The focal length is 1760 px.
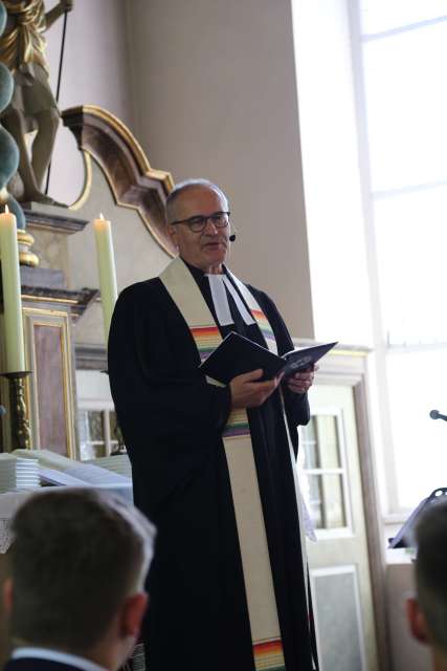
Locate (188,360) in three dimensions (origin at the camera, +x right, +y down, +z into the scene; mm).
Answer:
(-105, 75, 5368)

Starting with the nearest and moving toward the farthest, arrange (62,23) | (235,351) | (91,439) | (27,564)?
(27,564), (235,351), (91,439), (62,23)

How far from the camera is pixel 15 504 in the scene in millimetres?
4880

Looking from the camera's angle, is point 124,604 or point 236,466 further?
point 236,466

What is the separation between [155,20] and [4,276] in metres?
7.31

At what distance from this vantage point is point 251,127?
39.7 ft

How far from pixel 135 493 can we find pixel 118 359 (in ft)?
1.36

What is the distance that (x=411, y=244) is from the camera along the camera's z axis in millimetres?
12767

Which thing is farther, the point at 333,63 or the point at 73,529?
the point at 333,63

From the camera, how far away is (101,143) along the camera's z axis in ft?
31.6

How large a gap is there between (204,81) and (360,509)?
3.26 metres

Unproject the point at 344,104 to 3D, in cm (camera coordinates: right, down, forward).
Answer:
(88, -167, 1277)

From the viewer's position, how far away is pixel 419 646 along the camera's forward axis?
1085cm

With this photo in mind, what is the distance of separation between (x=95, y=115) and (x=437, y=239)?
3963 mm

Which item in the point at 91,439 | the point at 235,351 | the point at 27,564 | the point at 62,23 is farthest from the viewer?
the point at 62,23

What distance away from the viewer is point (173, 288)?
18.5 feet

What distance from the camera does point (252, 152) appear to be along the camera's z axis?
12074mm

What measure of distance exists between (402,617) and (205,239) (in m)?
6.06

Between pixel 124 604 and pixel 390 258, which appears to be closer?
pixel 124 604

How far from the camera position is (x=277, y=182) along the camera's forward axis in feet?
39.0

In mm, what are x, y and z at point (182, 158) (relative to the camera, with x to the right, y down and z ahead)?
(-288, -1243, 12427)

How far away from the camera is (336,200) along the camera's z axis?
40.5ft

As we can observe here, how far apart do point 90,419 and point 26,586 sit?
6853 millimetres
